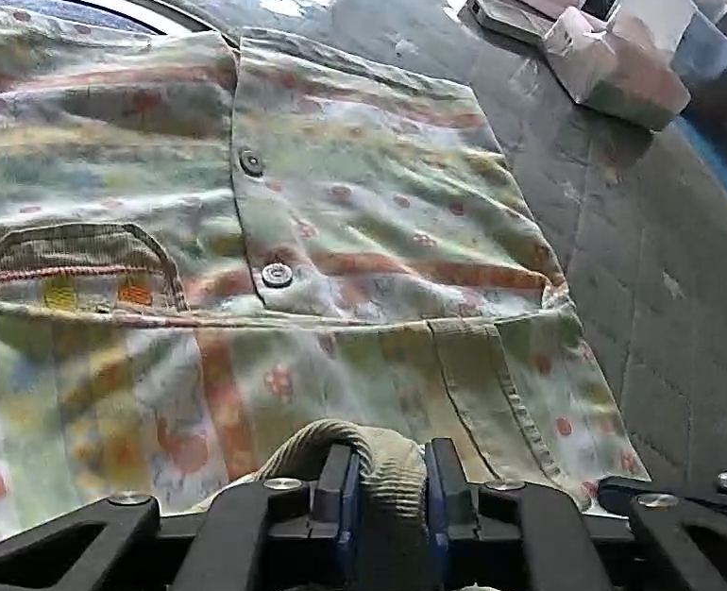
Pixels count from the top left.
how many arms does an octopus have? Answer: eight arms
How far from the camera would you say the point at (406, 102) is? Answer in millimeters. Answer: about 422 mm
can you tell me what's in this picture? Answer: a black gripper is pinching the beige ribbed edge of a colorful patterned garment with buttons, laid out on a grey quilted surface.
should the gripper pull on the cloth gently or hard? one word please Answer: gently
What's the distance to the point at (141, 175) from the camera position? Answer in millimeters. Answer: about 291 mm
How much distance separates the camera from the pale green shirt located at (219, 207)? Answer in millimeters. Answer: about 299 mm
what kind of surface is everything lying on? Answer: it's a grey surface with a quilted pattern.
